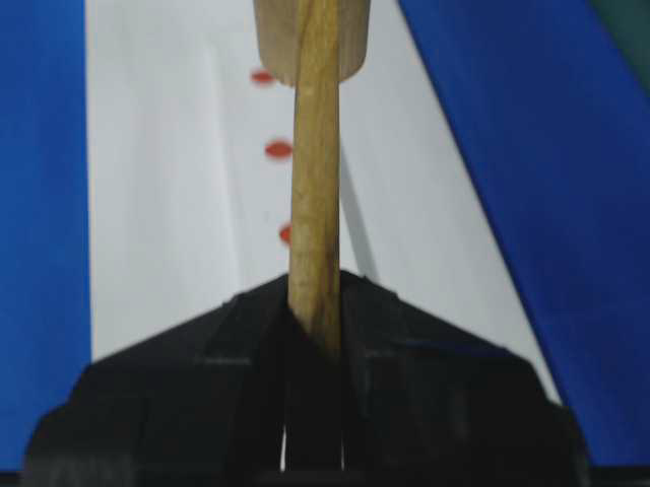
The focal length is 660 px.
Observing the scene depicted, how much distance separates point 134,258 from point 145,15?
0.685 feet

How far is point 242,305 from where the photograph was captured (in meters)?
0.11

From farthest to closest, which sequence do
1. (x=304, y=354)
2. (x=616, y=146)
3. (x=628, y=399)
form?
(x=616, y=146)
(x=628, y=399)
(x=304, y=354)

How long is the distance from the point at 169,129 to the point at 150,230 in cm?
7.7

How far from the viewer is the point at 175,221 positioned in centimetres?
37.7

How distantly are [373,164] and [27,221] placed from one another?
203 mm

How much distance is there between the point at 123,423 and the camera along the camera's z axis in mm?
68

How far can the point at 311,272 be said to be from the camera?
129 mm

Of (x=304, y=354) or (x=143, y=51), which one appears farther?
(x=143, y=51)

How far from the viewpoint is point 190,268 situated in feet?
1.18

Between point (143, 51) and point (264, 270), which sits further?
point (143, 51)

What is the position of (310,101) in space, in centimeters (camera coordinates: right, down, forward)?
(-0.2, -3.2, 14.1)

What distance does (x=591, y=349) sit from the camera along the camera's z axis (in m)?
0.34

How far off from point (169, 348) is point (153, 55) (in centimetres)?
40.5

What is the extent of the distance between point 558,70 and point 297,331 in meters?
0.39

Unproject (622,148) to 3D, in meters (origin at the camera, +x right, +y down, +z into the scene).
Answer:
(0.188, -0.065, 0.411)

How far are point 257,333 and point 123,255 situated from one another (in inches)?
11.32

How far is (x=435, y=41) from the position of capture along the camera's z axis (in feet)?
1.52

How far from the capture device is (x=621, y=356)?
33.5cm

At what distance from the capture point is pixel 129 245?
1.209 ft

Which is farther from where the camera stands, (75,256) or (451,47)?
(451,47)

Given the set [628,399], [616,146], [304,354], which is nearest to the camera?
[304,354]

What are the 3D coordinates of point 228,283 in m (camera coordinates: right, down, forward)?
(-0.050, 0.016, 0.356)
